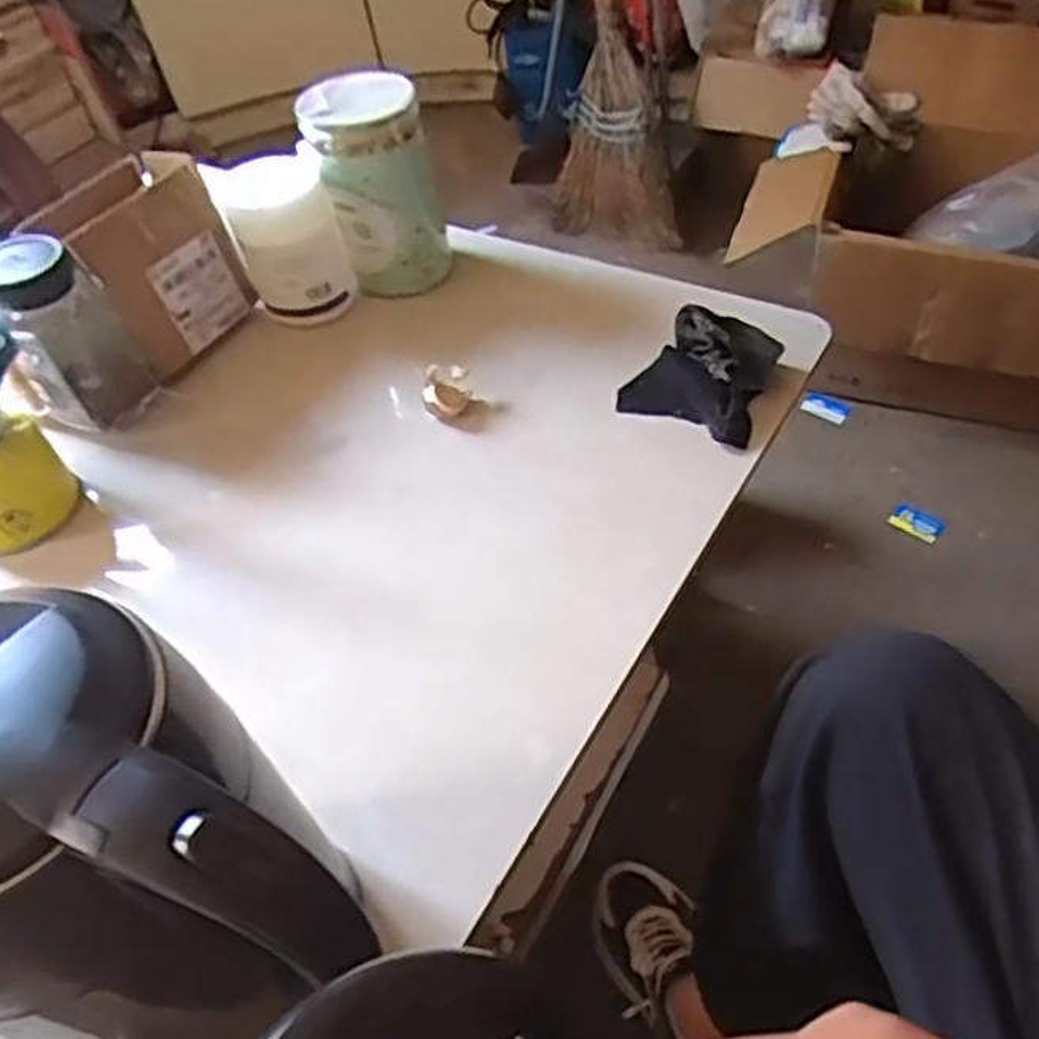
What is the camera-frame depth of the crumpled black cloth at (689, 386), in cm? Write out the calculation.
Opposite edges: (618, 389), (750, 438)
Real span across the view ~ 11.3 cm
Span in pixels = sqrt((750 - 618)**2 + (438 - 389)**2) = 141 px
Focal length ~ 930 px
Distance from the camera = focal length * real span / span in pixels = 930 * 11.3 / 141 = 74.5 cm
